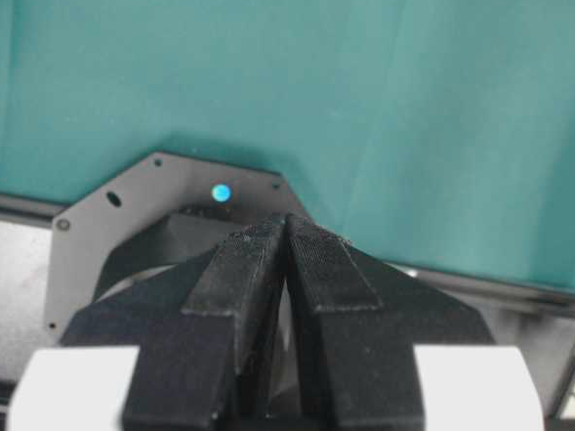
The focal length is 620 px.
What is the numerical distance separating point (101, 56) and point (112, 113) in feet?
0.121

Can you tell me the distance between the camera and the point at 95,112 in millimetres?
397

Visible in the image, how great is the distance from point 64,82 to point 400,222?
246mm

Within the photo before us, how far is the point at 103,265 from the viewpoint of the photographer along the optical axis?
416 mm

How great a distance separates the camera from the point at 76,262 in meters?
0.423

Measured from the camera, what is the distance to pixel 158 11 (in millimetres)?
377

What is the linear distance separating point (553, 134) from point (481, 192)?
6.2 centimetres

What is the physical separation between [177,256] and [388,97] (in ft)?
0.573

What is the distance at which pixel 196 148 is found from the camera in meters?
0.412

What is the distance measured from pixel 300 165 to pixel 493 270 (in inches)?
6.68

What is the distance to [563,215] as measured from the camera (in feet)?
1.492

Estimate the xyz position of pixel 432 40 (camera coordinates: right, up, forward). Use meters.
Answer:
(0.094, 0.112, 0.399)

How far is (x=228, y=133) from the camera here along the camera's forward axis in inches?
16.16

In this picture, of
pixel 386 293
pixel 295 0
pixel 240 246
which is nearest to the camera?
pixel 386 293

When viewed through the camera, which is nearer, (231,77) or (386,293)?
(386,293)

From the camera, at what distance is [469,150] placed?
43.0 cm

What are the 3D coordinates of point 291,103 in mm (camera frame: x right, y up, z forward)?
(3, 74, 406)

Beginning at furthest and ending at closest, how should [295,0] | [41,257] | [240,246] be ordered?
[41,257]
[295,0]
[240,246]

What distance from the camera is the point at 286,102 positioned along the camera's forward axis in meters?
0.406

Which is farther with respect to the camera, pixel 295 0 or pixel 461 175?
pixel 461 175

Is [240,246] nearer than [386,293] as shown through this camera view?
No

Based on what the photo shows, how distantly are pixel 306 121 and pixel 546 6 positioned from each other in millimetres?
170

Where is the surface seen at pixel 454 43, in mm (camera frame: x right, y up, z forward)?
(108, 111, 401)
